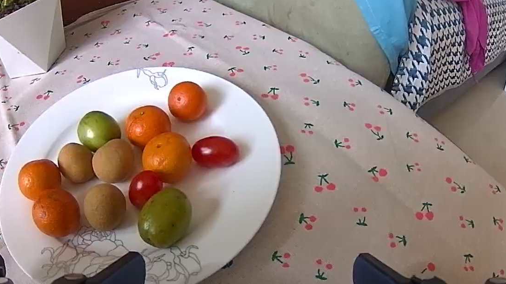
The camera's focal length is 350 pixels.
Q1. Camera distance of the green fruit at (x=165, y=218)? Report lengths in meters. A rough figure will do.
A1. about 0.18 meters

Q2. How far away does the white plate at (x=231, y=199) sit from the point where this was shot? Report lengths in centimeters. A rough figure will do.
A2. about 21 centimeters

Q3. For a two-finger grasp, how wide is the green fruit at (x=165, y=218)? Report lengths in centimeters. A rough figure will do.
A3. about 3 centimeters

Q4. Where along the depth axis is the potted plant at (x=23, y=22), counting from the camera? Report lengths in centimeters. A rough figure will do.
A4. about 27 centimeters

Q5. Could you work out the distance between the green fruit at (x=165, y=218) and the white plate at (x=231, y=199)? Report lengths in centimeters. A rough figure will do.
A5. about 5 centimeters

